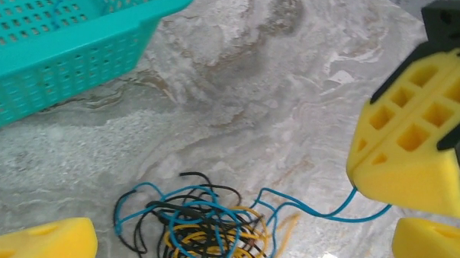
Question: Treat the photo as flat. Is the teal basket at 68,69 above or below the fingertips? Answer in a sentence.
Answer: In the photo, the teal basket at 68,69 is above the fingertips.

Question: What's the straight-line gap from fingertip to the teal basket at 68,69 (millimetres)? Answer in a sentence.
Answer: Measured at the fingertips, my distance to the teal basket at 68,69 is 174mm.

